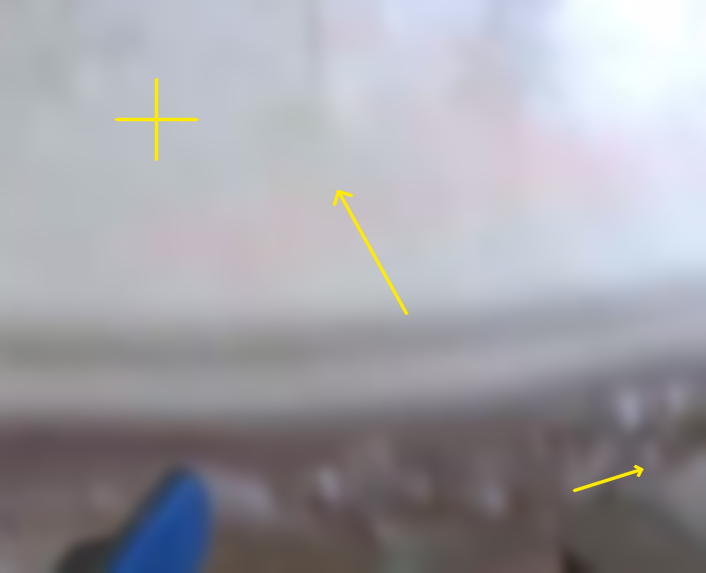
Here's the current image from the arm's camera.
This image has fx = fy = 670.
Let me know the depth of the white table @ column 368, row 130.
9.3 inches from the camera.
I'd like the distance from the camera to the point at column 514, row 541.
Roughly 17.0 inches from the viewpoint.
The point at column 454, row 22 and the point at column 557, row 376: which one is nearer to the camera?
the point at column 557, row 376
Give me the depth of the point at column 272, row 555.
It's roughly 23.3 inches from the lens.
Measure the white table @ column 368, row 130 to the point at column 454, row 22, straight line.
Approximately 4.1 inches.
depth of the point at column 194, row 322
Approximately 6.9 inches.
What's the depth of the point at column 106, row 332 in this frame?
Somewhere near 6.9 inches.
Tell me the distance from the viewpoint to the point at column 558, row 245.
Somewhere near 7.6 inches.
